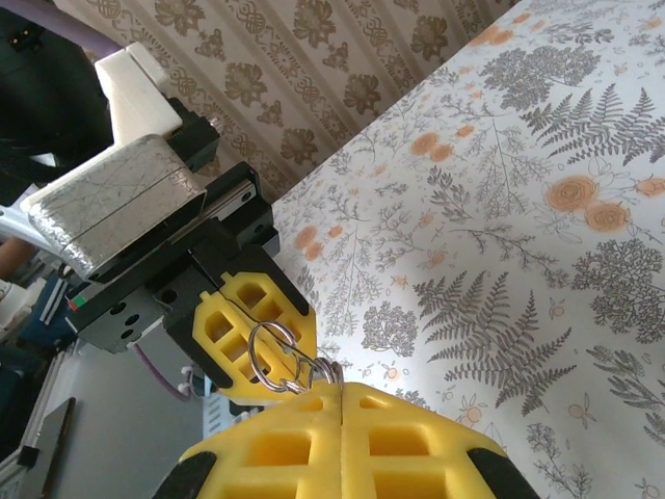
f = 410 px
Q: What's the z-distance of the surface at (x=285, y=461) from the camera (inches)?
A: 2.9in
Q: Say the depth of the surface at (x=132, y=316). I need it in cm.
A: 17.2cm
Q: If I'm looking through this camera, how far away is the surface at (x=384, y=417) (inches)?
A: 2.9in
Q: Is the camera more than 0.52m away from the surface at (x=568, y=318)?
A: no
